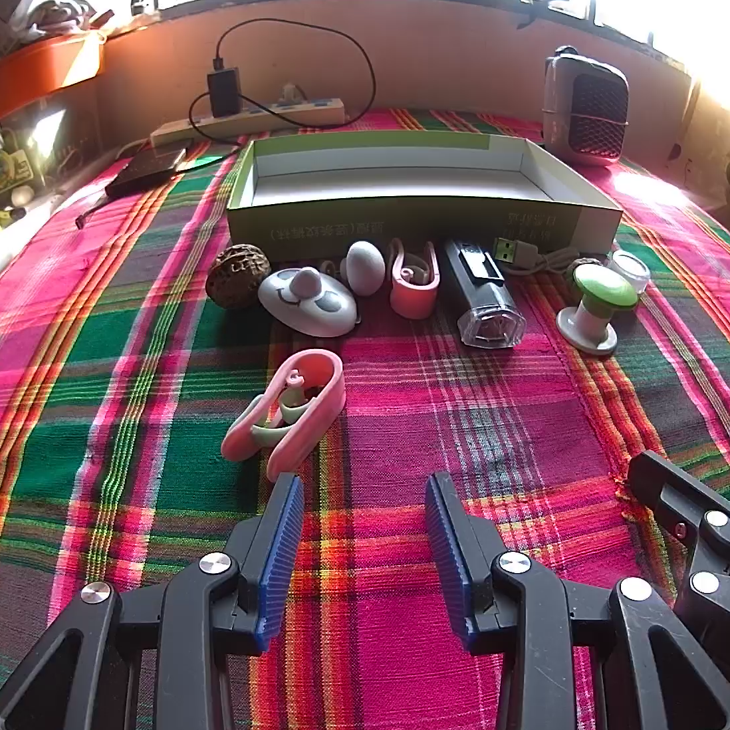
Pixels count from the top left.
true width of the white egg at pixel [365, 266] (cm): 1.9
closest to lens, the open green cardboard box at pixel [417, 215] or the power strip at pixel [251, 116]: open green cardboard box
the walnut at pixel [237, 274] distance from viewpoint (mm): 170
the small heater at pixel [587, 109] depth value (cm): 32.4
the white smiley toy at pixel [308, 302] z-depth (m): 0.163
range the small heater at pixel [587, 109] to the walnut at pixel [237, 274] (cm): 41.8
